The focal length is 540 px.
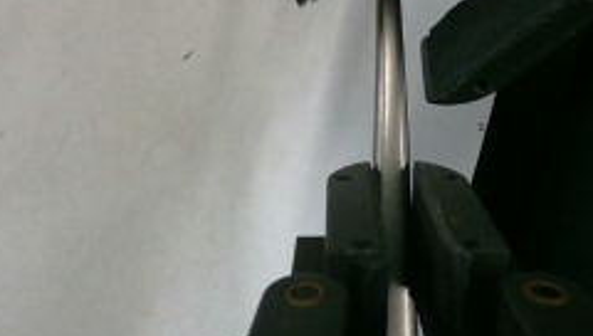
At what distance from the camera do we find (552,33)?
0.099 meters

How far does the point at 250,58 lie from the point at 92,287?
8.3 cm

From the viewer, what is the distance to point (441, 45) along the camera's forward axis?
0.121 metres

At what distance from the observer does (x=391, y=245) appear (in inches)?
3.53

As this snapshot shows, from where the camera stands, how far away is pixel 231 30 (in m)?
0.170

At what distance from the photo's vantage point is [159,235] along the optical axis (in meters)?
0.165

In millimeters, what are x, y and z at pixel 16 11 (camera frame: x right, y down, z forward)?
(-80, -45, 162)

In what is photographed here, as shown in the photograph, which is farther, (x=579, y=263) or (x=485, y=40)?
(x=579, y=263)

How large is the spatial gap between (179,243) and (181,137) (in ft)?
0.106

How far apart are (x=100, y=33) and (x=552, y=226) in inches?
6.87

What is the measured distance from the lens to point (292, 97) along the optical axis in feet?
0.565

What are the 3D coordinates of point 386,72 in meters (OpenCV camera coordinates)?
(0.015, -0.016, 0.090)

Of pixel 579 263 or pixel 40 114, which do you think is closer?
pixel 40 114

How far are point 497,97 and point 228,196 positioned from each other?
0.336 ft

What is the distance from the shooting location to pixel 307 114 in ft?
0.567

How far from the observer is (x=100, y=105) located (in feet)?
0.538

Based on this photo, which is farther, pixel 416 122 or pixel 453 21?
pixel 416 122

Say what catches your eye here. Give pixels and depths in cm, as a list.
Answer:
- fork [389,122]: 8.9 cm
